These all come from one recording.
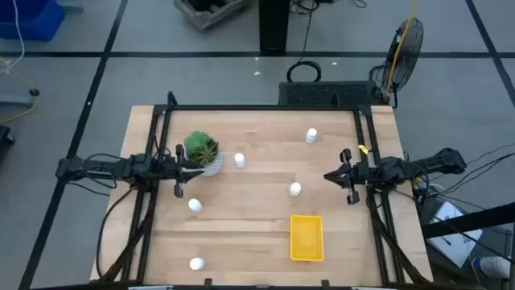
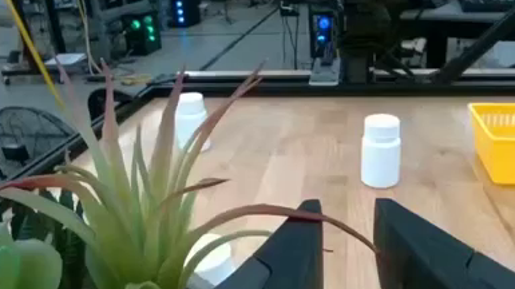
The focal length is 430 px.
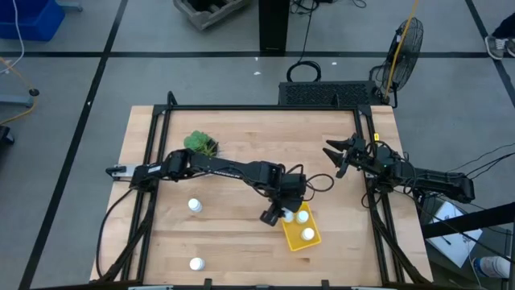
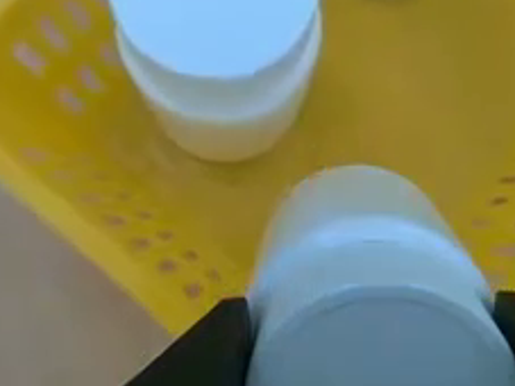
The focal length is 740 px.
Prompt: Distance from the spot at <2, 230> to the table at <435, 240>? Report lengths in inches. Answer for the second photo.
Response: 4.4

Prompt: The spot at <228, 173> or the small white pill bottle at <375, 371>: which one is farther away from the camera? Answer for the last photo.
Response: spot at <228, 173>

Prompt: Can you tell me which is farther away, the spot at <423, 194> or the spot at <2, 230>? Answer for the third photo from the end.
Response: spot at <423, 194>

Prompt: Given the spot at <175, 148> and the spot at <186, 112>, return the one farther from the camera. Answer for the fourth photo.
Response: spot at <175, 148>

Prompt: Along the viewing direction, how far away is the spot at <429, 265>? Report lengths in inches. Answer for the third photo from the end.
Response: 2.6

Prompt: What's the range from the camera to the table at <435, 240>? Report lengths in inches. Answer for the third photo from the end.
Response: 3.0

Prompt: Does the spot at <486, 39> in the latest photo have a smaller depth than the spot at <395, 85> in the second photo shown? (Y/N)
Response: Y

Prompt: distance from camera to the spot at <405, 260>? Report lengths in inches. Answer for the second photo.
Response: 3.0

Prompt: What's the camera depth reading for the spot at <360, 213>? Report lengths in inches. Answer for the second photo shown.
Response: 15.9

